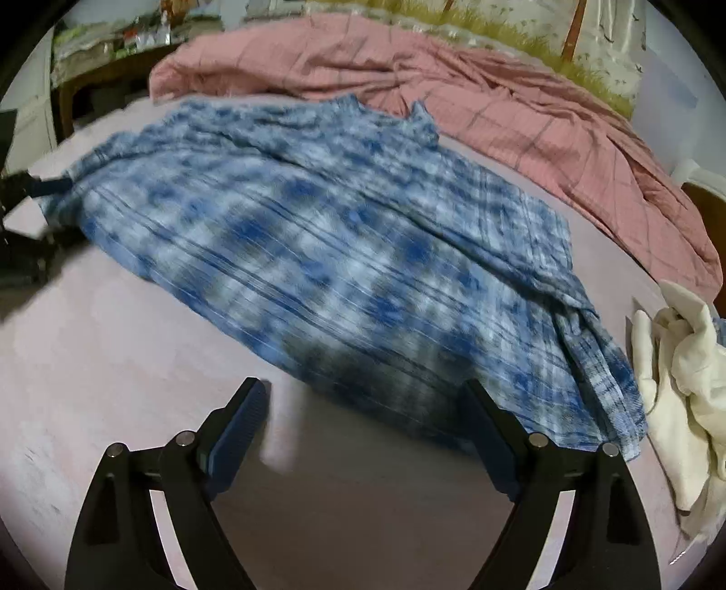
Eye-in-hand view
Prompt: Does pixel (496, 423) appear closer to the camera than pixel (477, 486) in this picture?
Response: yes

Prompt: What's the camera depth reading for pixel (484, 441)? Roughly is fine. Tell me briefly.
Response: 81 mm or so.

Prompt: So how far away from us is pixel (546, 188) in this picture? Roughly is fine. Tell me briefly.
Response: Depth: 361 mm.

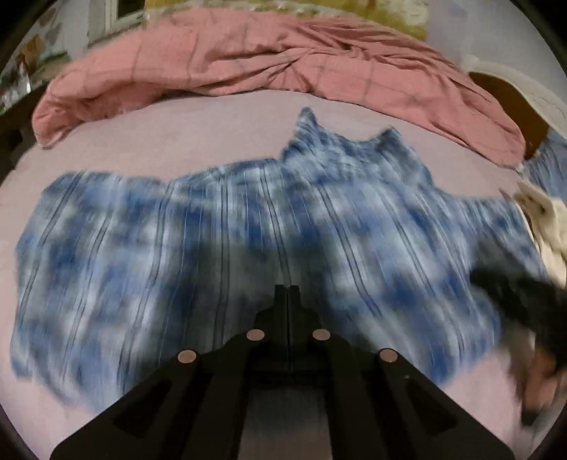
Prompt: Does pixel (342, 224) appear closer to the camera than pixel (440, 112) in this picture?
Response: yes

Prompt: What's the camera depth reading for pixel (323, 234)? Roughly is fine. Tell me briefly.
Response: 134 mm or so.

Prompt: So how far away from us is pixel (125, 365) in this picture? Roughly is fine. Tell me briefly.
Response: Depth: 71 mm.

